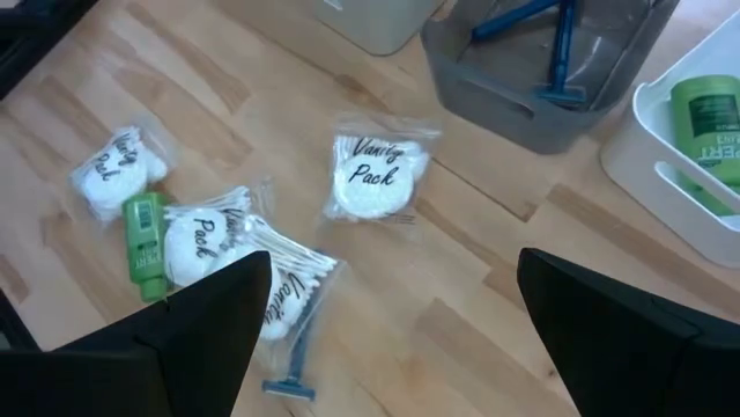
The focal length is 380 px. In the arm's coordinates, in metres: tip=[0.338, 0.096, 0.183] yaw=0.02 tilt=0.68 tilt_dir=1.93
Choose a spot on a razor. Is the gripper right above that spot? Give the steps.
Razor: at (294, 364)
Where the gripper would land: (449, 298)
Gap right in the picture: about -0.124 m
Gap up in the picture: about -0.051 m
Picture right, in the arm's axes = (cos(yaw), sin(yaw)) = (cos(0.02), sin(0.02)) = (1.000, 0.020)
Picture up, in the arm's axes = (-sin(yaw), cos(yaw)) = (-0.020, 1.000)
Move = gap right * picture right + gap up * picture up = -0.124 * (1.000, 0.020) + (-0.051) * (-0.020, 1.000) = (-0.123, -0.053) m
Target = tip + move = (0.338, 0.096) + (-0.123, -0.053) = (0.215, 0.043) m
Length of the move = sqrt((-0.123)^2 + (-0.053)^2) = 0.134 m
Lined up (within 0.02 m)? 0.134 >= 0.02, so no
